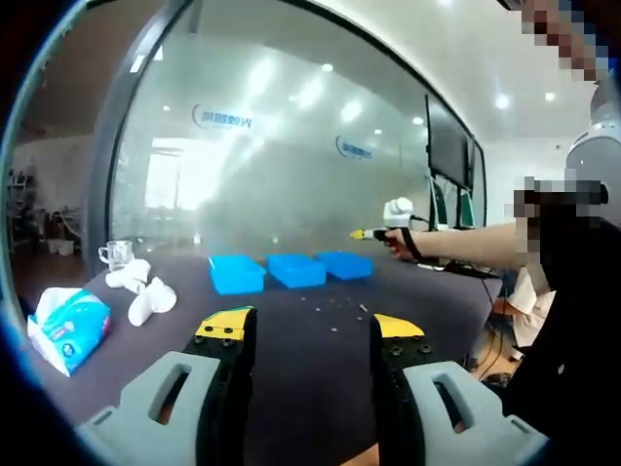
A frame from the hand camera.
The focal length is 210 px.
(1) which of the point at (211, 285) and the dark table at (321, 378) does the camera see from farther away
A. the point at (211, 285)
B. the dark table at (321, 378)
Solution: A.
